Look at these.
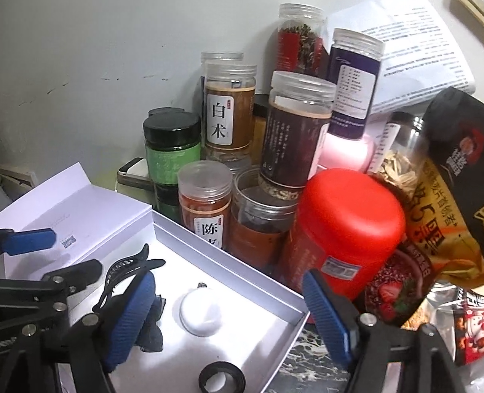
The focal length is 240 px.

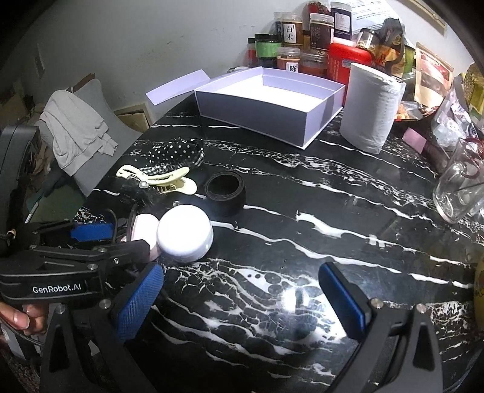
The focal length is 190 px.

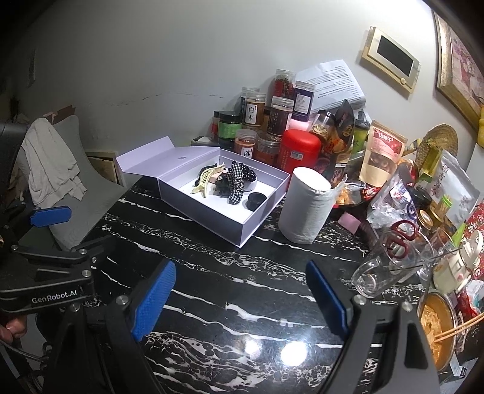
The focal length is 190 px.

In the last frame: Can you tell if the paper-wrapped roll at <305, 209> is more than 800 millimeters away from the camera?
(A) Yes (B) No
(B) No
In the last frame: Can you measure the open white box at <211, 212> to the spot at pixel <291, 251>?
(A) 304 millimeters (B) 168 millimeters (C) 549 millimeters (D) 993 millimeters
(B) 168 millimeters
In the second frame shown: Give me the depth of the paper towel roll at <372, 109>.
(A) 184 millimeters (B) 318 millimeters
(A) 184 millimeters
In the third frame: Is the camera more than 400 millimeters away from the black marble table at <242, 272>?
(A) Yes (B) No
(B) No
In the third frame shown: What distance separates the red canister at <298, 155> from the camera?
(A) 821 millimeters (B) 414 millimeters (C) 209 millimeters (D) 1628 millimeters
(B) 414 millimeters
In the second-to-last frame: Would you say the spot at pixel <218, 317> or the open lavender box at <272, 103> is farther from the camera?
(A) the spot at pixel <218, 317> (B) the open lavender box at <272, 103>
(B) the open lavender box at <272, 103>
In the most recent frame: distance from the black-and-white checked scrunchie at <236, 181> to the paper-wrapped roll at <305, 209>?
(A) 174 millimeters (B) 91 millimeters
(A) 174 millimeters
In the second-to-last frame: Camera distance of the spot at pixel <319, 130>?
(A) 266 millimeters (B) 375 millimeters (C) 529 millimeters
(A) 266 millimeters
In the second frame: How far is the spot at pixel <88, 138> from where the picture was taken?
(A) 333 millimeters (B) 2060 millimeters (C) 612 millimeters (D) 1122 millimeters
(C) 612 millimeters
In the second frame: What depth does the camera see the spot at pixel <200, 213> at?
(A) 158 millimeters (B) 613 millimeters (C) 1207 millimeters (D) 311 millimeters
(A) 158 millimeters
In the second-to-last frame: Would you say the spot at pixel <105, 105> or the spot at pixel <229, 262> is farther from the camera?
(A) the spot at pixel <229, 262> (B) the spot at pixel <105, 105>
(B) the spot at pixel <105, 105>
